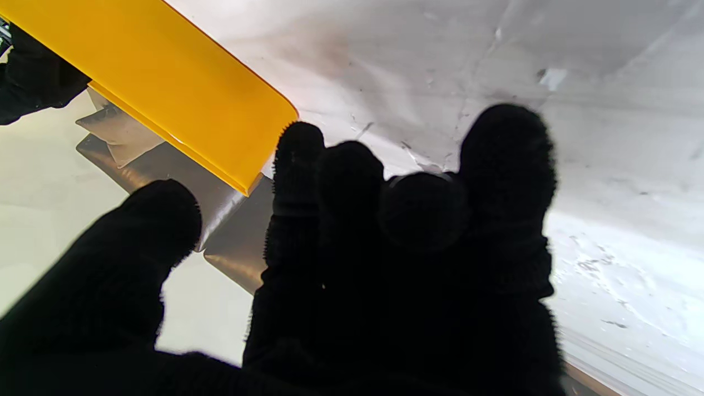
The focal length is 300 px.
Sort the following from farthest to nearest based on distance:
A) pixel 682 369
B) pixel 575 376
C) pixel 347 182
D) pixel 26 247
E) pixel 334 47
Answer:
pixel 26 247 > pixel 575 376 > pixel 682 369 > pixel 334 47 > pixel 347 182

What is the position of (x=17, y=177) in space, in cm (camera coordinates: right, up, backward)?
(-69.2, 4.3, -61.0)

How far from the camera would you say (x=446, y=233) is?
6.5cm

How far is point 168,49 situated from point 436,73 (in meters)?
0.152

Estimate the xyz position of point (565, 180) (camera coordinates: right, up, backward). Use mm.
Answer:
(77, 6, -109)

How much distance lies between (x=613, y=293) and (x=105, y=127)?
2.827 feet

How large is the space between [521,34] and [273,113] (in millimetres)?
131

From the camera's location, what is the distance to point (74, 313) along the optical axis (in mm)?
54

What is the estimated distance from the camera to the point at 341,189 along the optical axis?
7.3 cm

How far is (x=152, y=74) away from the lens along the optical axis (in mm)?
165

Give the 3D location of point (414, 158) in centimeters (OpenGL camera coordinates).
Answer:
(3.3, 2.1, -16.2)

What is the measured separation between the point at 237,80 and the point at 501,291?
162 mm

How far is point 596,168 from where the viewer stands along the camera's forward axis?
9.7 cm

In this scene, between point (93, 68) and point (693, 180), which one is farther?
point (93, 68)

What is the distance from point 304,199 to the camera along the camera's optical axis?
9.4cm

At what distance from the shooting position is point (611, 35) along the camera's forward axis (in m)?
0.064

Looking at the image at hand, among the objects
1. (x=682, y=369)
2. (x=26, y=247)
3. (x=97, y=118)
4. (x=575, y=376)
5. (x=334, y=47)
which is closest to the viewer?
(x=334, y=47)

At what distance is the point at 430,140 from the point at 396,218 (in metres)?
0.083

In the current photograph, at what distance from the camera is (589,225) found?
123 millimetres

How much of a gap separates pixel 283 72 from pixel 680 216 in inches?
6.80

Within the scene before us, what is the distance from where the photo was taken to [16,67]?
0.616 feet

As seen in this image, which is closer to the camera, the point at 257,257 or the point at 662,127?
the point at 662,127
